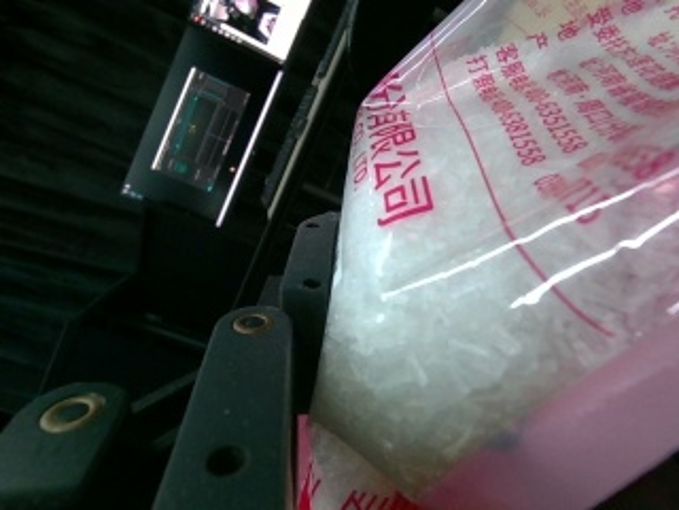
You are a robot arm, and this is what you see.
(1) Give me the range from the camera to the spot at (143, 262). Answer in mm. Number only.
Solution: 1760
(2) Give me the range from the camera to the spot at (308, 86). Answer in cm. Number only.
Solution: 163.5
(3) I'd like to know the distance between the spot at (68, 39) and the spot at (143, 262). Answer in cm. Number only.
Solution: 86.8
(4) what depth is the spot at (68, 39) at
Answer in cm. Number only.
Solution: 175.4
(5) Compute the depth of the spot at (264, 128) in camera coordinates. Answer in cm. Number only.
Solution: 163.9
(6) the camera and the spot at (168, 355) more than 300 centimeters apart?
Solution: no
